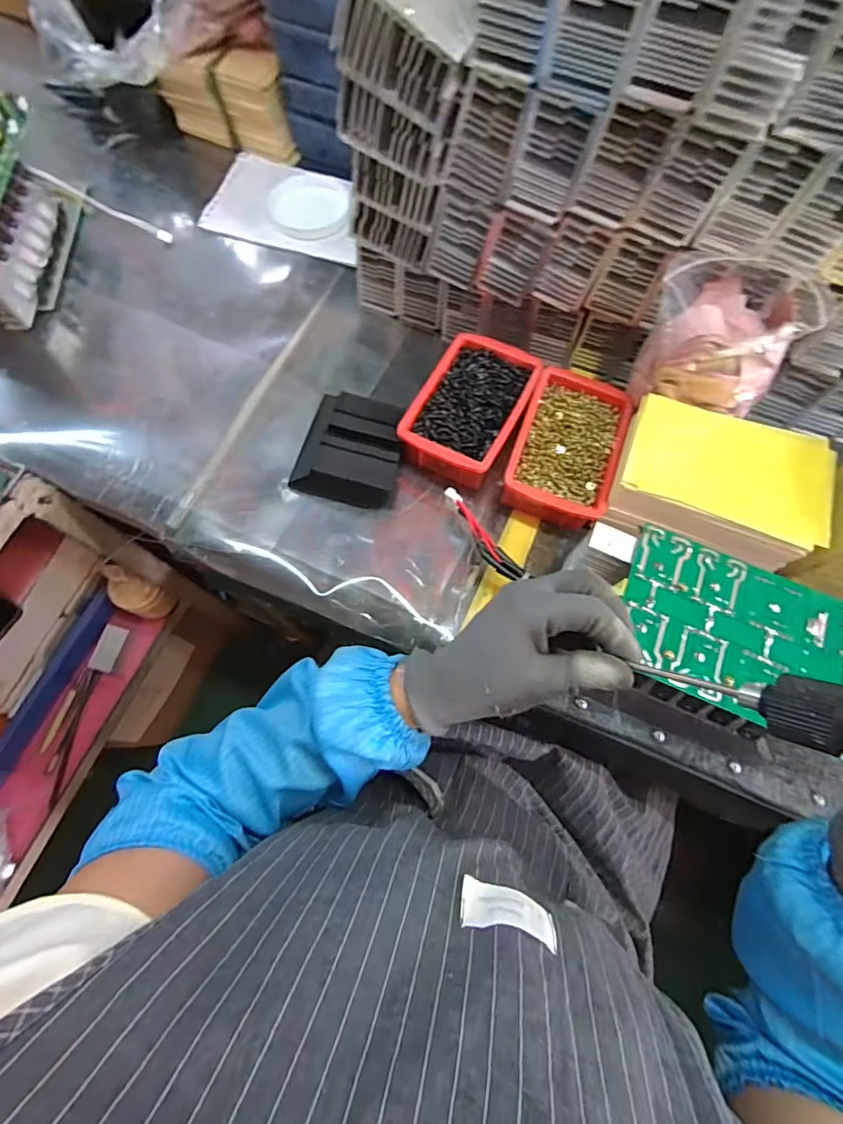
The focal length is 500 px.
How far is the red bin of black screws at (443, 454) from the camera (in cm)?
52.5
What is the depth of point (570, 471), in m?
0.48
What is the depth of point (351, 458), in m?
0.50
